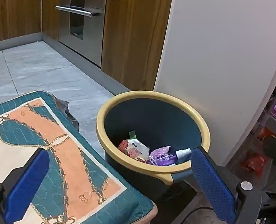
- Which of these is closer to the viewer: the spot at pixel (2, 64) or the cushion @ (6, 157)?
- the cushion @ (6, 157)
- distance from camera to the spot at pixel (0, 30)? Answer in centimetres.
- roughly 109.0 centimetres
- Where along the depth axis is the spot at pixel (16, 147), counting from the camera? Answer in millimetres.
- roughly 293 millimetres
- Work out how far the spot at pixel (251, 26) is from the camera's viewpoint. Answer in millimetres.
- roughly 279 millimetres
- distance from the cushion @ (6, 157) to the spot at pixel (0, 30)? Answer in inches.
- roughly 59.4 inches
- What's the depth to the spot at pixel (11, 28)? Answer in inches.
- roughly 46.1 inches
